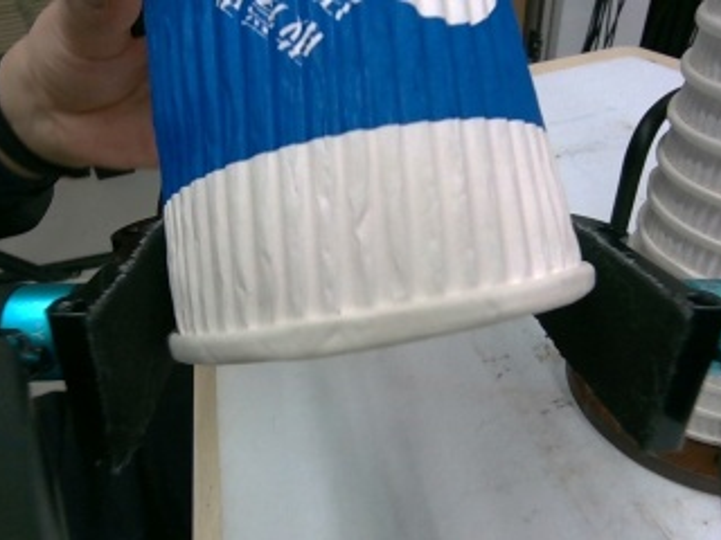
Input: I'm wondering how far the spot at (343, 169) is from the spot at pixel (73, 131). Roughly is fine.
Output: 195 millimetres
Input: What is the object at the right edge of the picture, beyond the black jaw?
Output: It is a whitish, ribbed stack that resembles nested disposable cups, standing on a brown base.
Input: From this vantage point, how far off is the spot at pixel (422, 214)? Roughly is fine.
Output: Estimated at 66 millimetres.
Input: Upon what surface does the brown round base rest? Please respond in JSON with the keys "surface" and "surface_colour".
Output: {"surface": "tabletop", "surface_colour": "white or pale grey"}
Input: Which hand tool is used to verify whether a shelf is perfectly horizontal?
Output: A spirit level
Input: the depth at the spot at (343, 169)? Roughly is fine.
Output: 66 millimetres.
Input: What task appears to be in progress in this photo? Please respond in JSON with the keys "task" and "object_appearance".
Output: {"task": "holding a ribbed container between two gripper jaws", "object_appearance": "blue and white with vertical ridges and a white rolled rim"}
